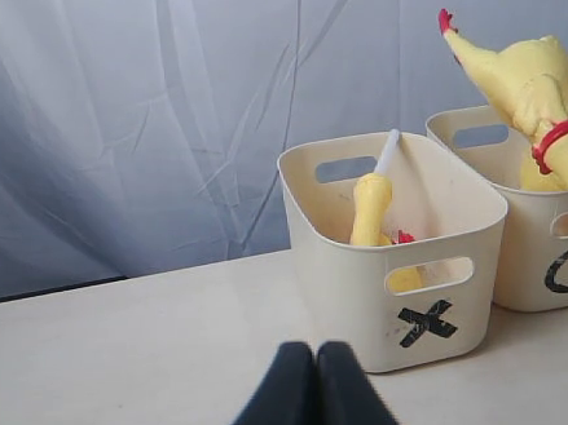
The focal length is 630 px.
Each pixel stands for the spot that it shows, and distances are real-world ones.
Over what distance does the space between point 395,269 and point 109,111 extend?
48.2cm

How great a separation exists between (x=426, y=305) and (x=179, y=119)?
44.6 cm

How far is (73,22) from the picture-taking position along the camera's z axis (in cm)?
76.7

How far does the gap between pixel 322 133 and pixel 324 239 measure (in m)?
0.383

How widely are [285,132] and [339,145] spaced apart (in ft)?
0.541

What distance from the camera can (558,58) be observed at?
48.8 centimetres

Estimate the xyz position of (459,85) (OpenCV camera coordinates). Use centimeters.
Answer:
(24.8, -17.8, 89.0)

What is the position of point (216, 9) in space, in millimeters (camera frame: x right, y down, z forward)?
(-80, -244, 774)

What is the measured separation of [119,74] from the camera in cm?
80.5

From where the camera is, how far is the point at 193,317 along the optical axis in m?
0.684

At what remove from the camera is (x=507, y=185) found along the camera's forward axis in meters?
0.829

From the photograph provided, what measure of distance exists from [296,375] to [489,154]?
771 millimetres

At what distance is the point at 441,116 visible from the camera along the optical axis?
0.773 metres

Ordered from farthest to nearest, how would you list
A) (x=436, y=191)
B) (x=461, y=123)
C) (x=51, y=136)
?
(x=51, y=136) → (x=461, y=123) → (x=436, y=191)

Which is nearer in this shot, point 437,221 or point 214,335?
point 214,335

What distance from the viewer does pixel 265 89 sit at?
0.836 m

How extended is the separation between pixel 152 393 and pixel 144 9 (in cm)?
44.4

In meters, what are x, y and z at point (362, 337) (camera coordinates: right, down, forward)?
(0.069, 0.110, 0.557)

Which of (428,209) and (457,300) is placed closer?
(457,300)

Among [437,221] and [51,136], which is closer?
[437,221]

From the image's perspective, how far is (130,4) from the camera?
76.1cm

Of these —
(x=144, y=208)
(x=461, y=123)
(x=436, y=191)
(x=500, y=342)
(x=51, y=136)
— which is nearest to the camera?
(x=500, y=342)

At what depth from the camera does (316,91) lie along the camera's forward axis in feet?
2.783
